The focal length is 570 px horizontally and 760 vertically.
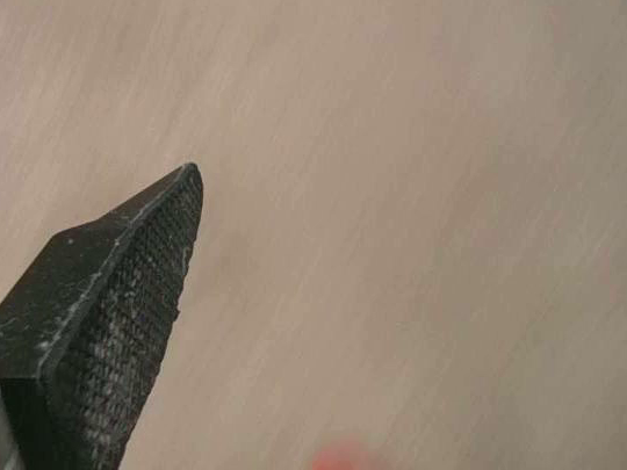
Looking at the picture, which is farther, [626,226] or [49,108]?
[49,108]

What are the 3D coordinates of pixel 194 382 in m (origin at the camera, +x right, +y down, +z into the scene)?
(-0.071, 0.067, 0.369)

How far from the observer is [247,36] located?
0.462 meters

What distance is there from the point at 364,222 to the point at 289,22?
15.5cm

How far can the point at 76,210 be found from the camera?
436mm

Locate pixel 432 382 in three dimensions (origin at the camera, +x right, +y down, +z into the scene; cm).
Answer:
(7.2, 6.5, 33.7)

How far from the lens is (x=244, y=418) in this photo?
0.355 m

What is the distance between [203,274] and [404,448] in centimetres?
15.9

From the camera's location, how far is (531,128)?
14.96 inches

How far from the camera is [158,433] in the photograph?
0.365m

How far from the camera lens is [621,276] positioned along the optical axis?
0.333 m

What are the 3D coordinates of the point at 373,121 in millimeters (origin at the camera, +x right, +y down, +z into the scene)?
(45, -63, 410)

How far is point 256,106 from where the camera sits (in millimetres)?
436

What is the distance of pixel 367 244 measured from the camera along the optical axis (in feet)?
1.238

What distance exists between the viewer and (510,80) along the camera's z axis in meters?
0.397

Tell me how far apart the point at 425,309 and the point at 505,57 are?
162mm

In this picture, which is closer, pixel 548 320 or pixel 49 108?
pixel 548 320

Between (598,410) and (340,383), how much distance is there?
0.494 ft

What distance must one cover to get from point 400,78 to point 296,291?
5.70 inches

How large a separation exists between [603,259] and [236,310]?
0.236 m
